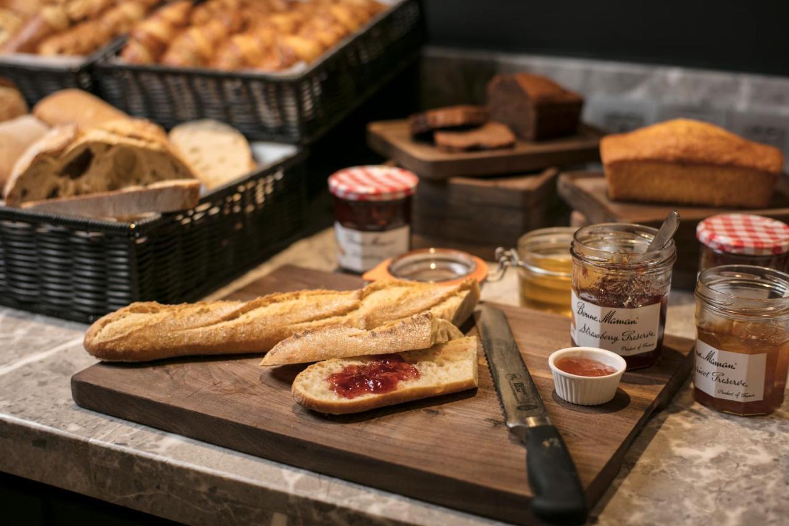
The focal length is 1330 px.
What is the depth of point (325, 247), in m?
1.275
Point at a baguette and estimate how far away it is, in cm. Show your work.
Position in the image: (267, 320)
Endpoints: (84, 342), (479, 295)
Apparent size = sqrt((479 - 84)^2 + (342 - 295)^2) = 398 px
Physical size ≈ 28.9 cm
Distance = focal length * physical size / apparent size = 1330 * 28.9 / 398 = 96.6 cm
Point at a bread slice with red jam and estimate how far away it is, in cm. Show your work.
Position in the image: (388, 377)
Endpoints: (293, 393), (478, 362)
Apparent size = sqrt((478 - 293)^2 + (393 - 362)^2) = 188 px
Physical size ≈ 12.7 cm
Distance = focal length * physical size / apparent size = 1330 * 12.7 / 188 = 89.8 cm
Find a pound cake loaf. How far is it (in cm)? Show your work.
Position in the image: (690, 166)
Endpoints: (601, 158), (780, 174)
Apparent size = sqrt((780 - 601)^2 + (174 - 158)^2) = 180 px
Physical size ≈ 15.4 cm
Distance = focal length * physical size / apparent size = 1330 * 15.4 / 180 = 113.8 cm
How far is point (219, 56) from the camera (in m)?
1.280
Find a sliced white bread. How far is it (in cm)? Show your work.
Position in the image: (363, 340)
Endpoints: (264, 357), (459, 329)
Apparent size = sqrt((459 - 264)^2 + (357 - 329)^2) = 197 px
Physical size ≈ 13.7 cm
Distance = focal length * physical size / apparent size = 1330 * 13.7 / 197 = 92.5 cm
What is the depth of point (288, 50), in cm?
125.5
